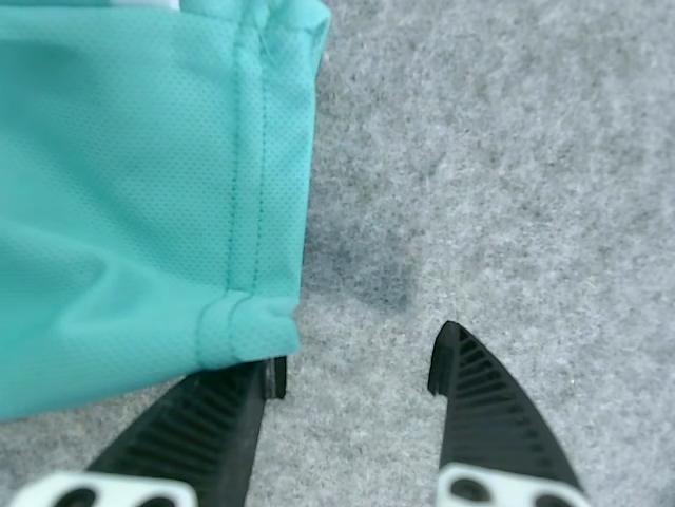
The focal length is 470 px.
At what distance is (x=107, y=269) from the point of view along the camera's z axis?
120 millimetres

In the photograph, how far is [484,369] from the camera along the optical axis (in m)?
0.10

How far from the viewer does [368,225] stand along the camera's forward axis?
0.441 ft

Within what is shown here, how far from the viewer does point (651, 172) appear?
134mm

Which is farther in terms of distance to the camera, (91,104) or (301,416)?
(301,416)

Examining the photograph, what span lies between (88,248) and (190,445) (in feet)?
0.20

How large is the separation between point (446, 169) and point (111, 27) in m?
0.09

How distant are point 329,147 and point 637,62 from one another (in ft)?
0.28

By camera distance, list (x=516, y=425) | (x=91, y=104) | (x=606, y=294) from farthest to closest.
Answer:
(x=606, y=294) → (x=91, y=104) → (x=516, y=425)

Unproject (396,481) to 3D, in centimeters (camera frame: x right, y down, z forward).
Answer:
(1.6, 7.0, 14.7)

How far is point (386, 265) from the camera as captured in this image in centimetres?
13.6

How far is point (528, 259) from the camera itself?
13.7 centimetres

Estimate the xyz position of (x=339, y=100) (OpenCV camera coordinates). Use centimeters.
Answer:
(-0.2, -4.1, 12.9)

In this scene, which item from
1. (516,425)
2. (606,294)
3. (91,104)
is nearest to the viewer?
(516,425)

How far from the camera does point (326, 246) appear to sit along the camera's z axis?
13.5 cm

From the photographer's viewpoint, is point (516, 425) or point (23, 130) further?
point (23, 130)

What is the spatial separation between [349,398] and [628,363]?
0.08 metres

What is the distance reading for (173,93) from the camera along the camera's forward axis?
114mm

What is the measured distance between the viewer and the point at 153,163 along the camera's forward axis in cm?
11.7

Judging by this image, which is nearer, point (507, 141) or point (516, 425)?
point (516, 425)

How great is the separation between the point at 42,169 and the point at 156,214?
3.0 centimetres

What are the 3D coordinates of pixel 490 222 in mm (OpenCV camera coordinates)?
(41, -9, 135)

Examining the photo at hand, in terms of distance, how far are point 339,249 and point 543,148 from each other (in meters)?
0.06
